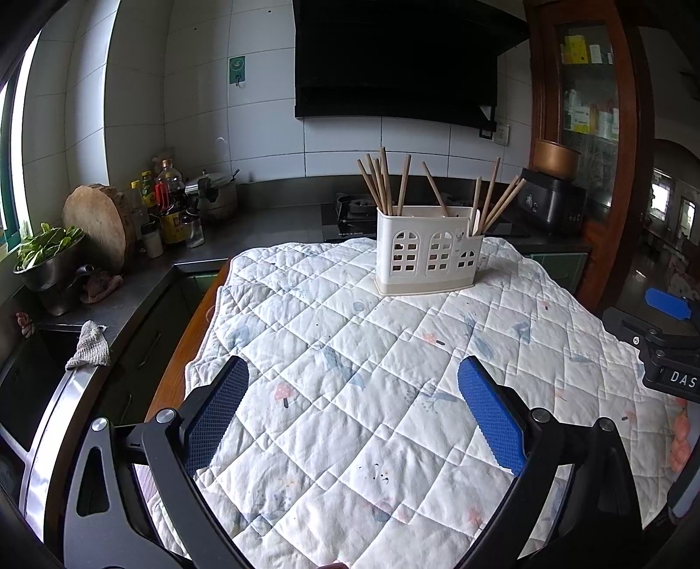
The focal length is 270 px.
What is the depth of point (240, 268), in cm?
56.6
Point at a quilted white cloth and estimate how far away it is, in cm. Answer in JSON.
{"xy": [353, 453], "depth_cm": 22.7}
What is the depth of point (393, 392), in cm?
29.2
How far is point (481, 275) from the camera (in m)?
0.535
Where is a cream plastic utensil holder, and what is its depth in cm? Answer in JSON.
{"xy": [426, 251], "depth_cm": 43.5}
